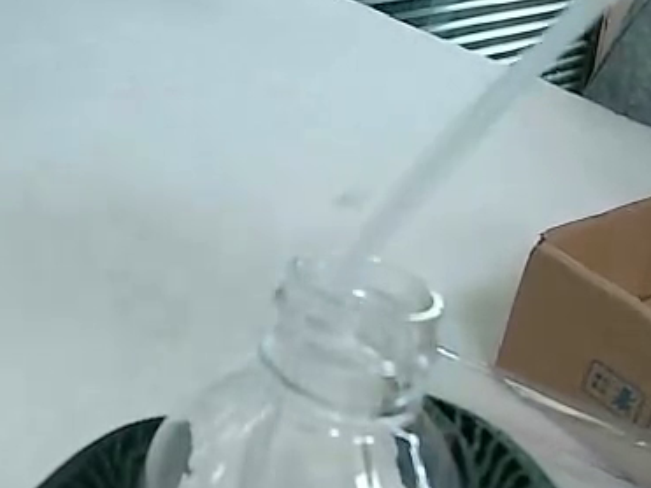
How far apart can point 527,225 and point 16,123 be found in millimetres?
267

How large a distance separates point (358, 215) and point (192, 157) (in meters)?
0.096

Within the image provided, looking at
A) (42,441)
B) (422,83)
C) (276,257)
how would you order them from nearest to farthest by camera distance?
(42,441), (276,257), (422,83)

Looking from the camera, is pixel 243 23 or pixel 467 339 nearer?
pixel 467 339

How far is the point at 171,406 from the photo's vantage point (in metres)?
0.265

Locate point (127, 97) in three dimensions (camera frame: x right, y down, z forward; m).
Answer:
(-0.114, -0.084, 0.462)

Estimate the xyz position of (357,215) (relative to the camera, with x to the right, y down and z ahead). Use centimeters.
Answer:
(1.5, -1.4, 38.4)

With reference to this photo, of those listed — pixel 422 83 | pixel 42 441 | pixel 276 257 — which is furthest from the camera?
pixel 422 83

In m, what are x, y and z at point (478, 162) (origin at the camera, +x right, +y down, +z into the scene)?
(0.084, -0.045, 0.441)

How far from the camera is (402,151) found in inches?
17.35

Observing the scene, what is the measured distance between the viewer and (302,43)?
561mm

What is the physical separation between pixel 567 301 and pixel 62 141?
274mm

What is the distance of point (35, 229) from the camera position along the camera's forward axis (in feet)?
1.128

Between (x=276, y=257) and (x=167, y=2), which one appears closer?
(x=276, y=257)

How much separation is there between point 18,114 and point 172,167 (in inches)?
3.70

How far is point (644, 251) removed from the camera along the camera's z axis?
0.318m

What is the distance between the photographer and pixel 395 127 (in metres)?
0.466

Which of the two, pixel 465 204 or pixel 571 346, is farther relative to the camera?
pixel 465 204

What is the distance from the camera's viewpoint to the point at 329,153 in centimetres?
43.3

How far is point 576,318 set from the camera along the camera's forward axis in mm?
250

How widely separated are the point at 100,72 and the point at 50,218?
162 millimetres

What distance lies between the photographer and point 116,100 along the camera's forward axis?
1.495 feet

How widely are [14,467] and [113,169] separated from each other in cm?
19.1
